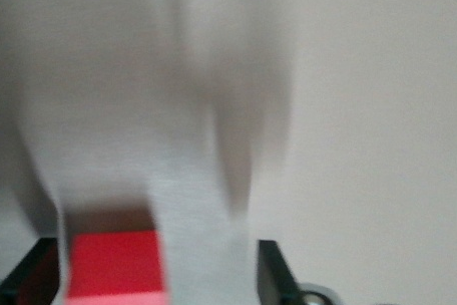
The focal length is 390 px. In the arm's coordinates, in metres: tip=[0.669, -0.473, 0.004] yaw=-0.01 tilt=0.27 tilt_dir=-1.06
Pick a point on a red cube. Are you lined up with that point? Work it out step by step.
Red cube: at (114, 277)
Spot straight below the gripper: (159, 268)
Gap right in the picture: about -0.016 m
Gap up in the picture: about 0.015 m (measured in the arm's xy plane; from this camera angle, the point appears below the landing spot)
Picture right, in the arm's axes = (cos(yaw), sin(yaw)) = (cos(-0.01), sin(-0.01)) = (1.000, -0.010)
Picture up, in the arm's axes = (-sin(yaw), cos(yaw)) = (0.010, 1.000)
Move = gap right * picture right + gap up * picture up = -0.016 * (1.000, -0.010) + 0.015 * (0.010, 1.000) = (-0.016, 0.015) m
Goal = tip + move = (0.669, -0.473) + (-0.016, 0.015) = (0.653, -0.458) m
Distance to move = sqrt((-0.016)^2 + 0.015^2) = 0.022 m
Lined up (within 0.02 m)? 0.022 >= 0.02, so no
